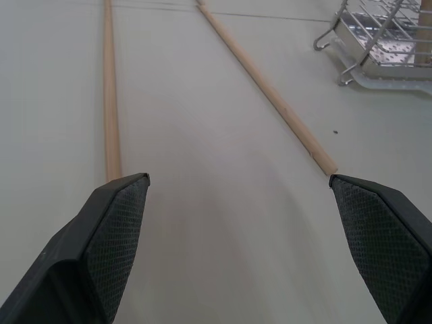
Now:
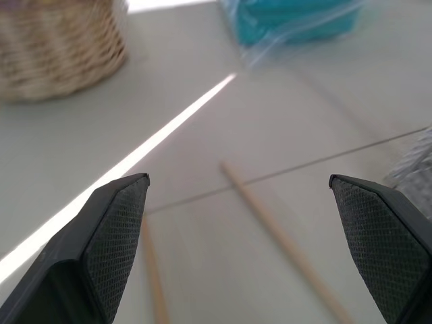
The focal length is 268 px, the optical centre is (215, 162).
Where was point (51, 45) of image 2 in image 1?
out of view
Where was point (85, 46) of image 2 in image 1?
out of view
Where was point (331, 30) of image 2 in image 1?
out of view
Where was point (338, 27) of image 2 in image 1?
out of view
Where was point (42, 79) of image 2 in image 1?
out of view
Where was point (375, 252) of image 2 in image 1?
on the gripper
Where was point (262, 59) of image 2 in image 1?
out of view
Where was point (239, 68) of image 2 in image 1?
out of view
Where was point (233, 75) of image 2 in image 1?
out of view
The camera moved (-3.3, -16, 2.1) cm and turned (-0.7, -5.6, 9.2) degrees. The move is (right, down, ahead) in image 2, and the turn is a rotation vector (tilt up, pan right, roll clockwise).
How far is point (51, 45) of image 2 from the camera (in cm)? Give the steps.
In image 1: out of view, so can't triangulate
Depth by eye: about 28.7 cm
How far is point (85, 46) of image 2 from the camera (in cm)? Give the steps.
In image 1: out of view, so can't triangulate
Depth by eye: about 30.4 cm
